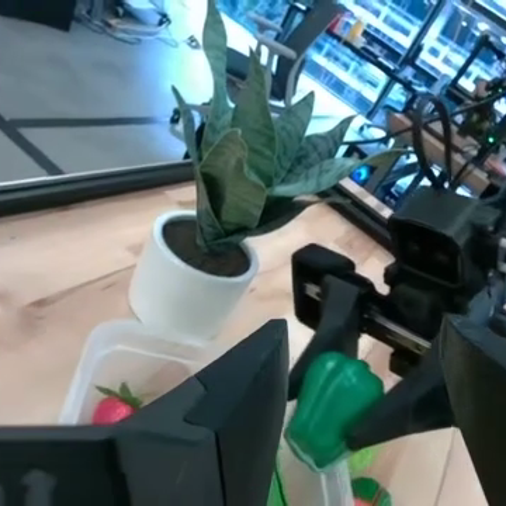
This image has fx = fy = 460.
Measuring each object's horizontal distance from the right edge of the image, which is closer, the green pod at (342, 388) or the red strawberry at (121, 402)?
The green pod
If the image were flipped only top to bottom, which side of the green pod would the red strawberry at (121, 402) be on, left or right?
Left
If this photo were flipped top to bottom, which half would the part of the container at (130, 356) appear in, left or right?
Left
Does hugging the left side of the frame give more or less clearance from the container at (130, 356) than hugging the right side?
Less
